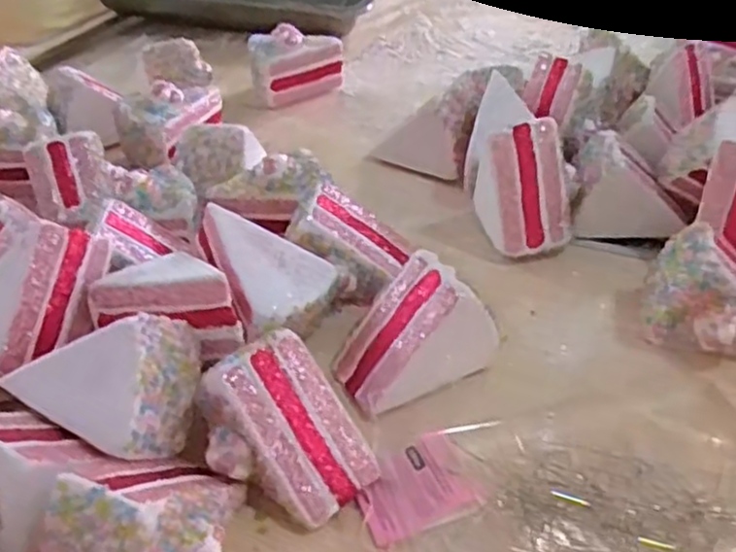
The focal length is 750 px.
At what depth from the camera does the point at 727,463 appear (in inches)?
14.75

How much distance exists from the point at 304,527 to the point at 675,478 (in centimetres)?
18.2

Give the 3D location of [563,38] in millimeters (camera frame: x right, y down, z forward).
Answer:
(215, -261, 821)

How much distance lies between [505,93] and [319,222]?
7.78 inches

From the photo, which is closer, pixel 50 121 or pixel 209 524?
pixel 209 524

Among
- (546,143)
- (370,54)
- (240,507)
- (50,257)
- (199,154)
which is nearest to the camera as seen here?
(240,507)

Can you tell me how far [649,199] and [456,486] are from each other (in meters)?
0.259

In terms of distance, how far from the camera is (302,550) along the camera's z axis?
34.1cm

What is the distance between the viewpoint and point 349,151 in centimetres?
64.5

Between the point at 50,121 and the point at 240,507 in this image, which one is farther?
the point at 50,121

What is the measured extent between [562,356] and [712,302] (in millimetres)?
86

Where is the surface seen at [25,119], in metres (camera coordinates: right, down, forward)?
(-0.269, -0.123, 0.585)

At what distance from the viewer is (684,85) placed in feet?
1.909

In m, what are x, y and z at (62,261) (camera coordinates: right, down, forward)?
(-0.166, -0.008, 0.404)

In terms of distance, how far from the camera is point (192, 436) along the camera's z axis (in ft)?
1.236

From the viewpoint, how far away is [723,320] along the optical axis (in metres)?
0.405

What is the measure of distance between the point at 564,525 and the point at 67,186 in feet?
1.310

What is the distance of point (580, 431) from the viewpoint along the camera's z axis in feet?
1.279

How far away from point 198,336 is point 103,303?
5.7 centimetres

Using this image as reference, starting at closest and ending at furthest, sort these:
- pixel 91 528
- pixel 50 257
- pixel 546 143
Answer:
pixel 91 528 → pixel 50 257 → pixel 546 143

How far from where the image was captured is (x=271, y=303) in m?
0.398

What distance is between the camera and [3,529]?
0.311m
